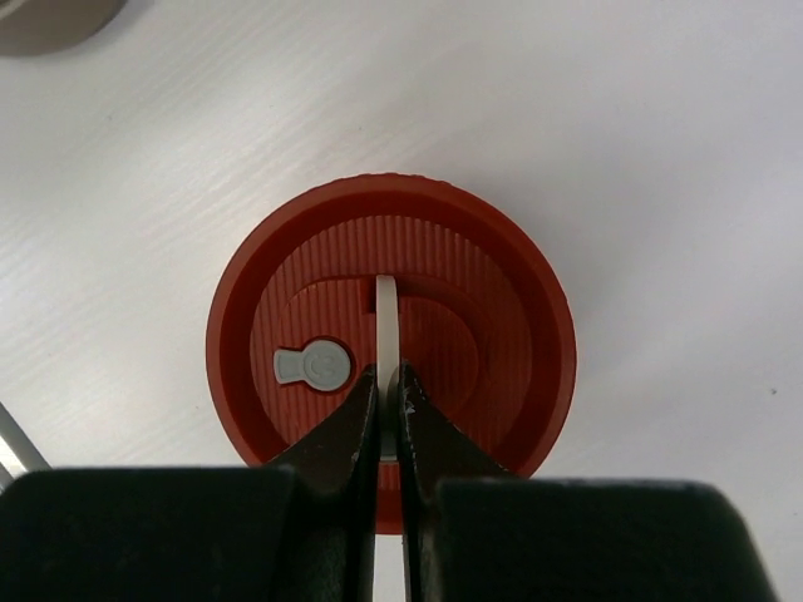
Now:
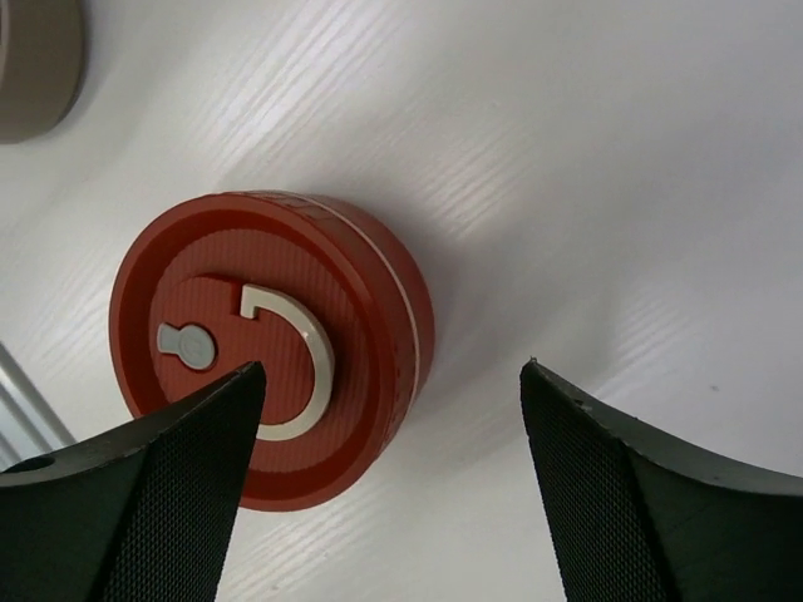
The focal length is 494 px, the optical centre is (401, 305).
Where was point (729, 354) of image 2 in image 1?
[786, 355]
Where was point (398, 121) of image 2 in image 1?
[513, 107]
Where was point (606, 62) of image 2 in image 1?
[719, 83]
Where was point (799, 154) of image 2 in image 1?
out of view
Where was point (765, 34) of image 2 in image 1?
out of view
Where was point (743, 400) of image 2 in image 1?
[792, 396]
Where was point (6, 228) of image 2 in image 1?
out of view
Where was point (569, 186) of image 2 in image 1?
[670, 192]
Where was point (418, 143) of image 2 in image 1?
[531, 132]
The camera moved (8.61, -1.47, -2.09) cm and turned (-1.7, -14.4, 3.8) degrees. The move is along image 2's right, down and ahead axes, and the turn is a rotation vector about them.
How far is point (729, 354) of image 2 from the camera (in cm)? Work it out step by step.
Match in image 1: (786, 355)
Lens distortion: small
With the camera's turn undone = (786, 355) rotated by (1.7, 14.4, -3.8) degrees = (1043, 315)
Shift in x = 1043 - 729 = 314 px
Pixels from centre = 1043 - 401 = 642 px
Depth = (focal length * move right - pixels from centre * move ahead) / shift = (494 * 8.61 - 642 * (-2.09)) / 314 = (4253.34 - (-1341.78)) / 314 = 5595.12 / 314 = 17.8 cm
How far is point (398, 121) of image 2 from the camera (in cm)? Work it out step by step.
Match in image 1: (513, 107)
Lens distortion: small
With the camera's turn undone = (513, 107) rotated by (1.7, 14.4, -3.8) degrees = (641, 58)
Shift in x = 641 - 398 = 243 px
Pixels from centre = 641 - 401 = 240 px
Depth = (focal length * move right - pixels from centre * move ahead) / shift = (494 * 8.61 - 240 * (-2.09)) / 243 = (4253.34 - (-501.6)) / 243 = 4754.94 / 243 = 19.6 cm
